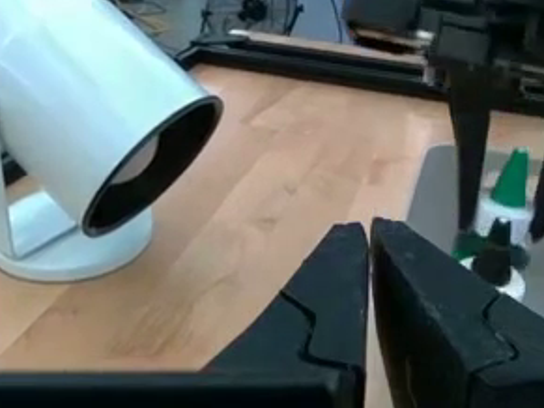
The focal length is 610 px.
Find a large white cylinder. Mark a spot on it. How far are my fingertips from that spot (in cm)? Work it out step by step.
Where the fingertips would meet: pixel (361, 236), depth ≈ 11.0 cm
Large white cylinder: pixel (107, 115), depth ≈ 31.7 cm
Forward = object depth - fingertip depth = 31.7 - 11.0 = 20.7 cm
Right of the fingertips ≈ -11.4 cm
Down from the fingertips ≈ -2.7 cm
Straight-line distance = sqrt(forward^2 + right^2 + down^2) = sqrt(20.7^2 + (-11.4)^2 + (-2.7)^2) = 23.8 cm
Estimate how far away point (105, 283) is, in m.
0.372
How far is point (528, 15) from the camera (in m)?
0.246
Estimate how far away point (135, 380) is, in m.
0.036
